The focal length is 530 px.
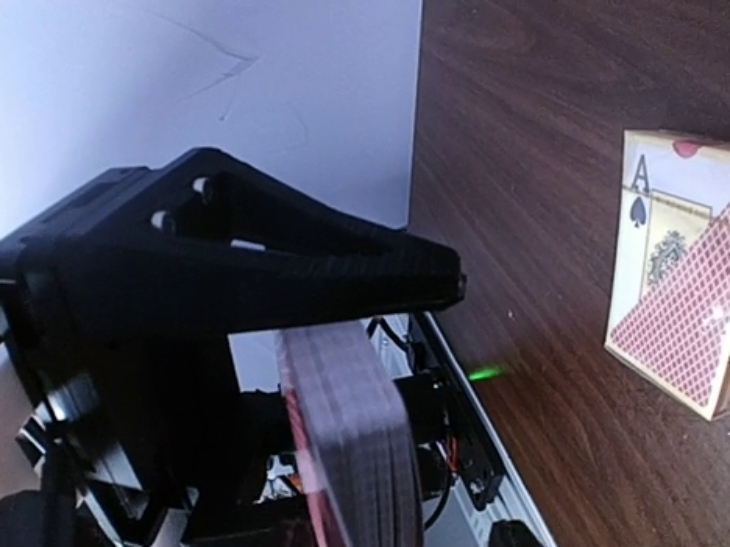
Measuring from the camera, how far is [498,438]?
378mm

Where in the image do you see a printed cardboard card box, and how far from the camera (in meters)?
(696,270), 0.152 meters

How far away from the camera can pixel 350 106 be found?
50.1 centimetres

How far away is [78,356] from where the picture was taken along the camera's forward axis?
3.83 inches

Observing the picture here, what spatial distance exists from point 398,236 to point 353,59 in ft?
1.30

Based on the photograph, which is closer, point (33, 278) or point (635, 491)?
point (33, 278)

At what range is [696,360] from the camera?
156 millimetres

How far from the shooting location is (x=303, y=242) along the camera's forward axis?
12.8 cm

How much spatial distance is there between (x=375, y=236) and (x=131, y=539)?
0.385ft

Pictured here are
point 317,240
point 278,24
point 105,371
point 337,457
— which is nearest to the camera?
point 337,457

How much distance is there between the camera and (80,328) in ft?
0.30

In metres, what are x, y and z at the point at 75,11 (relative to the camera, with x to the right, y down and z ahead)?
(-0.259, -0.229, 0.381)

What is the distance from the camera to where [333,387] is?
8.7cm

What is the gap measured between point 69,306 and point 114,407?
29 mm

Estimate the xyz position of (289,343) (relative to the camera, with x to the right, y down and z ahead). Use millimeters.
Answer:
(-14, 13, 99)

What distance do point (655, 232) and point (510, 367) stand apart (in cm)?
19.2

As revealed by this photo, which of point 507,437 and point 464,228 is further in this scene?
point 464,228

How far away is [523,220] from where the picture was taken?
0.30m
